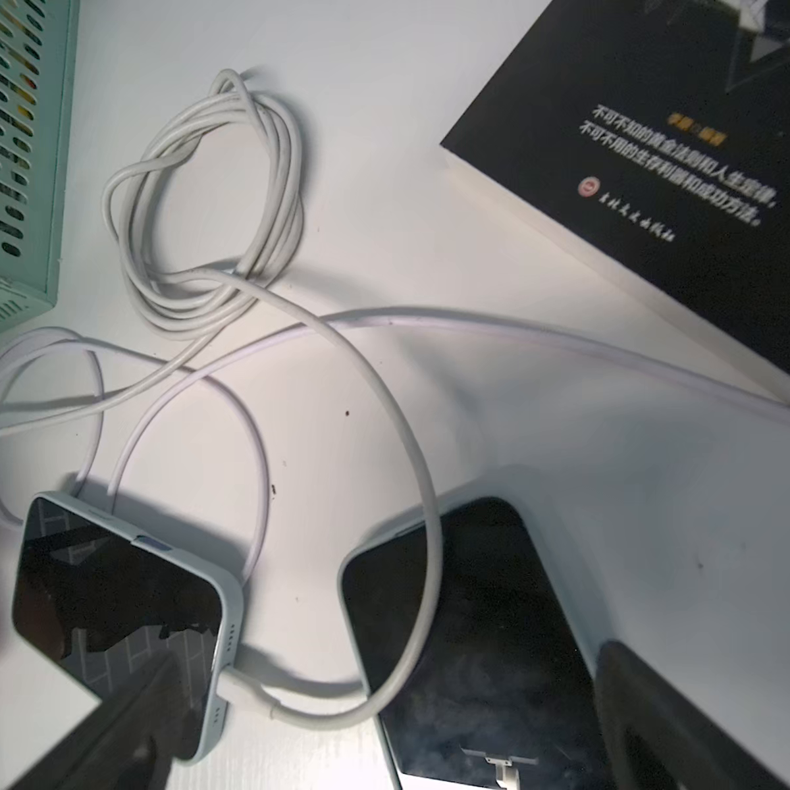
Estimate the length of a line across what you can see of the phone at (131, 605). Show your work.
Real size ≈ 7.2 cm
Endpoints: (91, 690), (162, 542)
Size in pixels = √((162 - 91)² + (690 - 542)²) = 164 px
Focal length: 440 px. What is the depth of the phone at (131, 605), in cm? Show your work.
Distance = focal length × real size / size in pixels = 440 × 7.2 / 164 = 19.3 cm
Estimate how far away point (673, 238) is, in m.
0.137
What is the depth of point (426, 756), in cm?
14.0
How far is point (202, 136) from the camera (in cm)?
26.1
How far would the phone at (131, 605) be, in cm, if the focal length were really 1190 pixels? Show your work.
Distance = focal length × real size / size in pixels = 1190 × 7.2 / 164 = 52.2 cm
